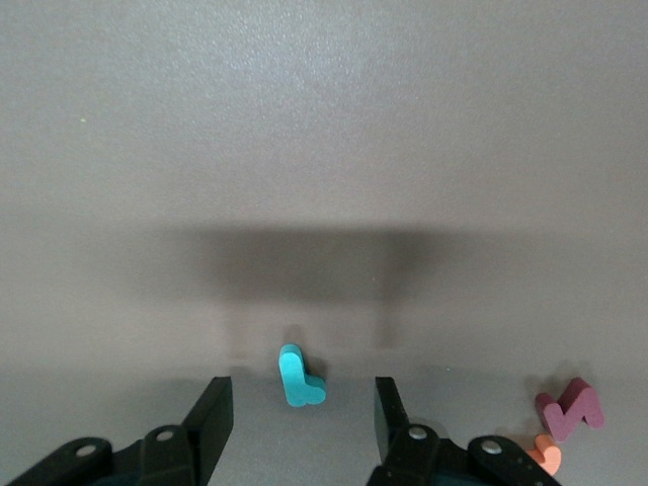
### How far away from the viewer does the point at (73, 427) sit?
17.0 cm

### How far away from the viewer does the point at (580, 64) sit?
14.6 cm

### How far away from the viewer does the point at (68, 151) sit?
14.4 cm

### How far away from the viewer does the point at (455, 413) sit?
18.0 cm

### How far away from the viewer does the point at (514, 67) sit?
14.5 cm

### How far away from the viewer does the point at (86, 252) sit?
15.3 cm

